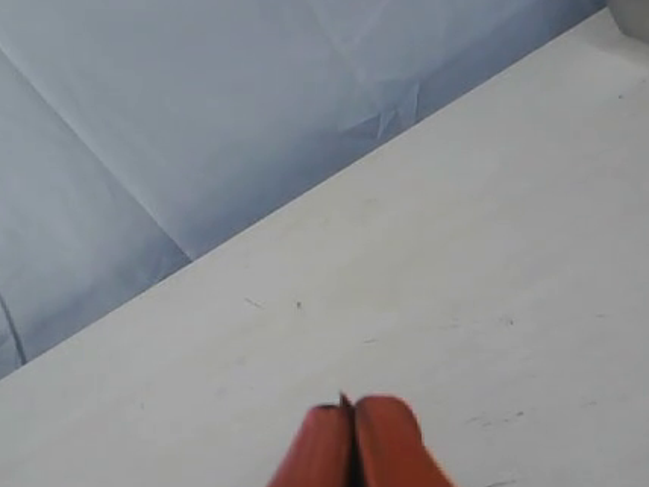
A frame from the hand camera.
Q: Report the depth value at point (128, 337).
A: 676 millimetres.
Q: Tell me how far it is between point (128, 337) and point (52, 119).
A: 211 millimetres.
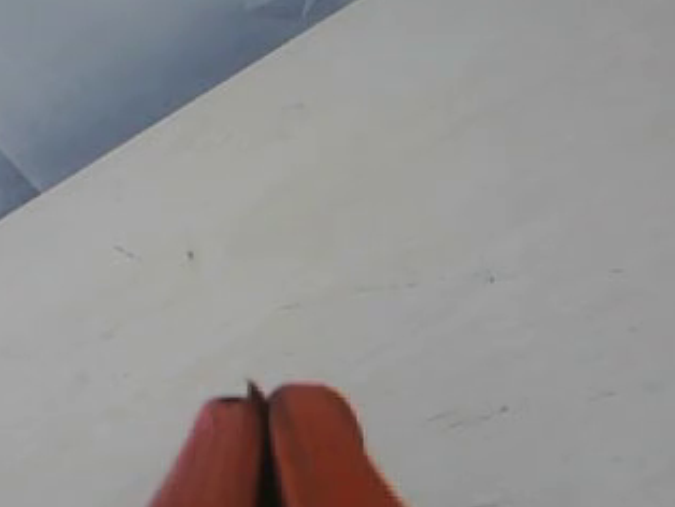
Q: Report the depth value at point (308, 52).
A: 663 millimetres.
Q: Tell me how far it is between point (147, 5) and point (33, 314).
A: 243 millimetres.
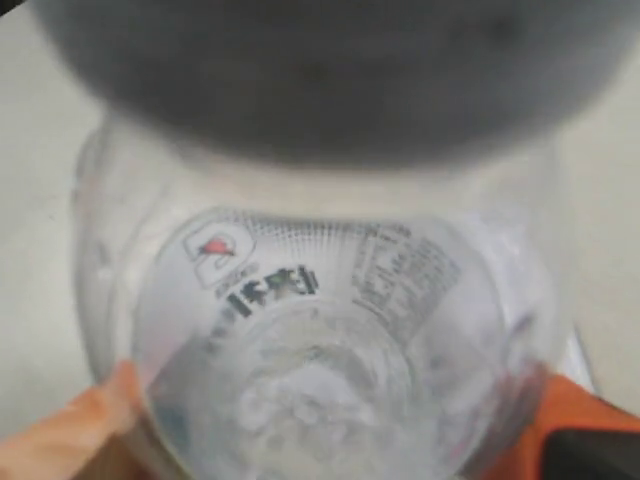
Q: Report the depth value at point (547, 108).
A: 490 millimetres.
Q: Tell me how far it is between point (529, 270) and point (623, 174).
A: 128 millimetres.
